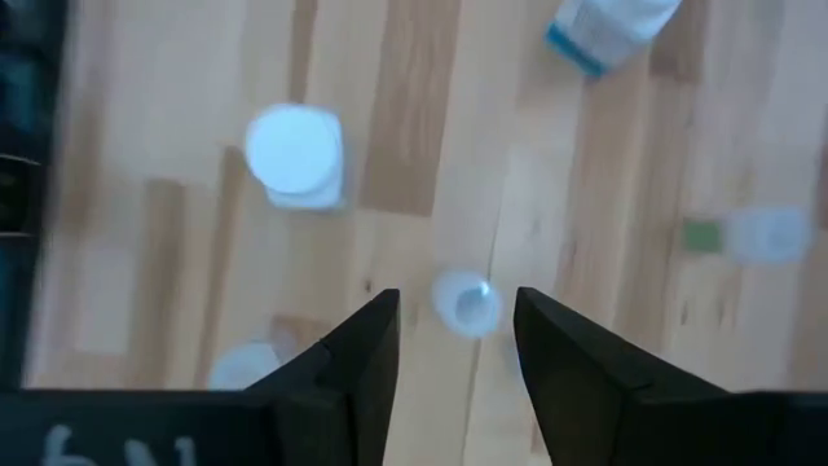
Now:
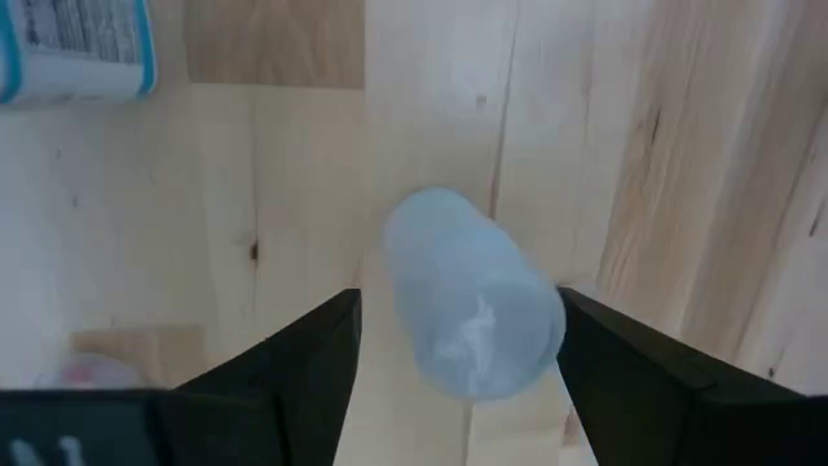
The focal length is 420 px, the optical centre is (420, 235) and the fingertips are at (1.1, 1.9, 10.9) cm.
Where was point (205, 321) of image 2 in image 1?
[333, 317]
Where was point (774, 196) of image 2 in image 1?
[653, 296]
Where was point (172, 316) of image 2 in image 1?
[320, 313]
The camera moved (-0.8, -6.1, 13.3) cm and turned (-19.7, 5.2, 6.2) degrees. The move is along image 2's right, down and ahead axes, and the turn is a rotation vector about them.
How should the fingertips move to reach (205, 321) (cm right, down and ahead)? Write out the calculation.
Same point in image 1: (333, 317)
Lens distortion: small
With the camera's turn undone = (333, 317) rotated by (19.7, -5.2, -6.2) degrees = (295, 183)
Disparity in y = 183 - 321 = -138 px
Pixels from centre = 183 - 235 = -52 px
Depth = (focal length · move down - pixels from centre · move ahead) / disparity = (420 · (-6.1) - (-52) · 13.3) / (-138) = (-2562 - (-691.6)) / (-138) = -1870.4 / (-138) = 13.6 cm
Right of the camera = (x - centre x) · depth / focal length = (205 - 420) · 13.6 / 420 = -7.0 cm
Down from the camera = (y - centre y) · depth / focal length = (321 - 235) · 13.6 / 420 = 2.8 cm
Offset = (right, down, depth) - fingertips = (-7.0, 2.8, 13.6) - (1.1, 1.9, 10.9) = (-8.1, 0.9, 2.7) cm
Between the fingers? no
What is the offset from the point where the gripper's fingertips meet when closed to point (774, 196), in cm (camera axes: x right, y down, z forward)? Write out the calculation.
Same point in image 1: (653, 296)
Lens distortion: small
With the camera's turn undone = (653, 296) rotated by (19.7, -5.2, -6.2) degrees = (606, 128)
Disparity in x = 606 - 774 = -168 px
Pixels from centre = 606 - 420 = 186 px
Depth = (focal length · move right - pixels from centre · move ahead) / disparity = (420 · (-0.8) - 186 · 13.3) / (-168) = (-336 - 2473.8) / (-168) = -2809.8 / (-168) = 16.7 cm
Right of the camera = (x - centre x) · depth / focal length = (774 - 420) · 16.7 / 420 = 14.1 cm
Down from the camera = (y - centre y) · depth / focal length = (196 - 235) · 16.7 / 420 = -1.6 cm
Offset = (right, down, depth) - fingertips = (14.1, -1.6, 16.7) - (1.1, 1.9, 10.9) = (13.0, -3.5, 5.8) cm
Between the fingers? no
